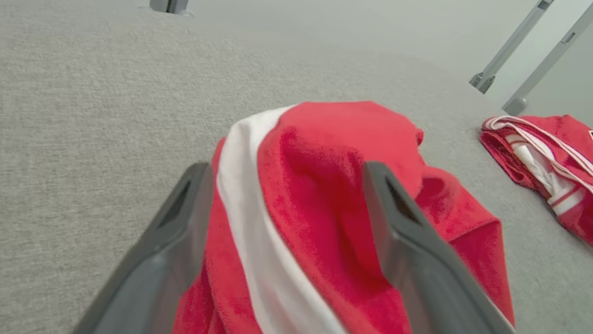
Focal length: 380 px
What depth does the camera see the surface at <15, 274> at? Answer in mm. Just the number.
143
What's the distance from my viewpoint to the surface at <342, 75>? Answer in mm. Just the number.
389
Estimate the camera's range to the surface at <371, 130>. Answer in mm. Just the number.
129
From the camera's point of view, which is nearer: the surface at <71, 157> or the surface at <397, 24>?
surface at <71, 157>
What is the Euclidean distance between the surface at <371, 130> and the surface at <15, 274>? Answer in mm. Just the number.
138
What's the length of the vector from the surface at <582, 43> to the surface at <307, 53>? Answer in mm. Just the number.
960
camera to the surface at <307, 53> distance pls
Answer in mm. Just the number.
399
